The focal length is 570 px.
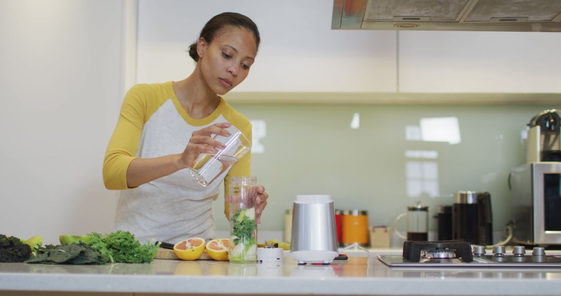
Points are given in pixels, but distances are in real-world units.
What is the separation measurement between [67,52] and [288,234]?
1.37 m

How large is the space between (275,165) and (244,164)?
1.29 meters

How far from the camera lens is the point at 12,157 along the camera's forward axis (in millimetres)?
2395

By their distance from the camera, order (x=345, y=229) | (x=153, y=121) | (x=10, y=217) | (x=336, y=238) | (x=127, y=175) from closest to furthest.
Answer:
(x=336, y=238), (x=127, y=175), (x=153, y=121), (x=10, y=217), (x=345, y=229)

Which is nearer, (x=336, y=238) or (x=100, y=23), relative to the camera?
(x=336, y=238)

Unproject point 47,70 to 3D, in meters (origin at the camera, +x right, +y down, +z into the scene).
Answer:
(-1.02, -0.34, 2.49)

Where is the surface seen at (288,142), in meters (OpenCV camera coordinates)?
(0.04, -0.03, 3.11)

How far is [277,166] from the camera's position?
3094 mm

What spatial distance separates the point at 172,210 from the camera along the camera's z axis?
1751 millimetres

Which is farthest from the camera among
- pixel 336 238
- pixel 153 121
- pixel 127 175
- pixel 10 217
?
pixel 10 217

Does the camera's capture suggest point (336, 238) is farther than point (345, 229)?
No

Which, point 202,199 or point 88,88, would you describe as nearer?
point 202,199

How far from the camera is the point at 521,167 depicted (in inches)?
108

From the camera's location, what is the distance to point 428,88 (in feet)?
8.89

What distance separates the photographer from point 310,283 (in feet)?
2.89

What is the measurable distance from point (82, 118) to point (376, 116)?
4.99 feet

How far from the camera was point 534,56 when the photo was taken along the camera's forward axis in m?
2.72

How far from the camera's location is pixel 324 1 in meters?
2.75

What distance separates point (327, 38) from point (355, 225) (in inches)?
37.2

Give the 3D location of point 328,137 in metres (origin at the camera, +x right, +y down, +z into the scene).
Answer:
(0.26, -0.06, 3.10)

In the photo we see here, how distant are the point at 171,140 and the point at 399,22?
766 millimetres

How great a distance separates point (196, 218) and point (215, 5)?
4.33ft

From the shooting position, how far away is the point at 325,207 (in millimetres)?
1167
